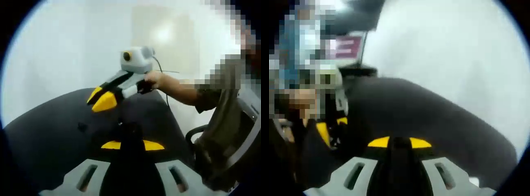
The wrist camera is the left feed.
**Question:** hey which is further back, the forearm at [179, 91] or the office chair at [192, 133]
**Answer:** The office chair lies farther out.

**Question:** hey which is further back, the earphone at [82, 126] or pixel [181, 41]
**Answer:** Pixel [181, 41] lies farther out.

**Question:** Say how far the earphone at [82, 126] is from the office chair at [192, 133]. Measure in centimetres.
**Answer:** roughly 51.0 centimetres

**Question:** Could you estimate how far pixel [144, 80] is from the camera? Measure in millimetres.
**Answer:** Its depth is about 188 millimetres.

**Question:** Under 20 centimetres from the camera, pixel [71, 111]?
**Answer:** no

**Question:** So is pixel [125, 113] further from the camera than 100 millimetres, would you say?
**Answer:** yes

